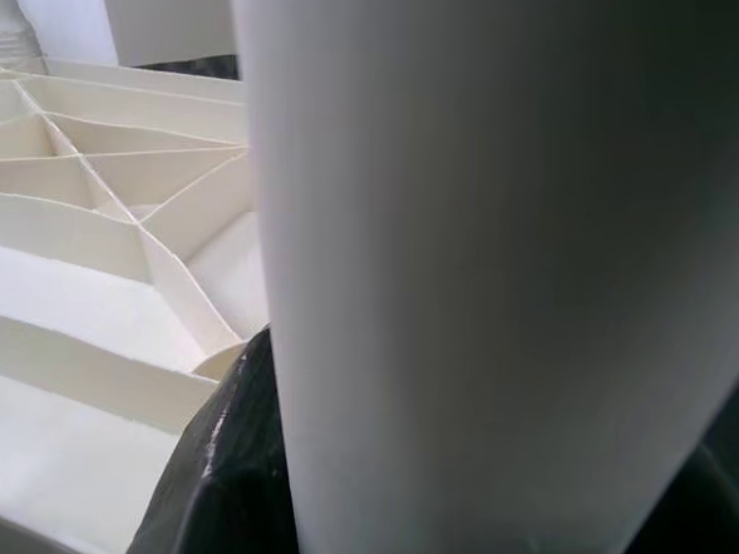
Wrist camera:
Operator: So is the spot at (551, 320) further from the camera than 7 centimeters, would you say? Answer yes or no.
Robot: No
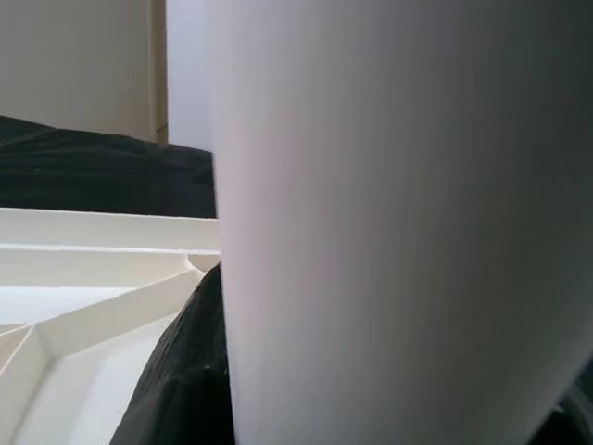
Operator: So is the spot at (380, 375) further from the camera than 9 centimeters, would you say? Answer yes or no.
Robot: No
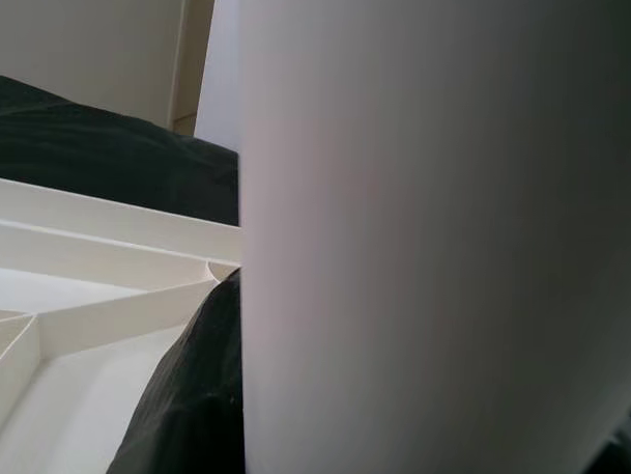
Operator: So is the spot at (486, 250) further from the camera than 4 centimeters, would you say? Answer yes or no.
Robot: Yes
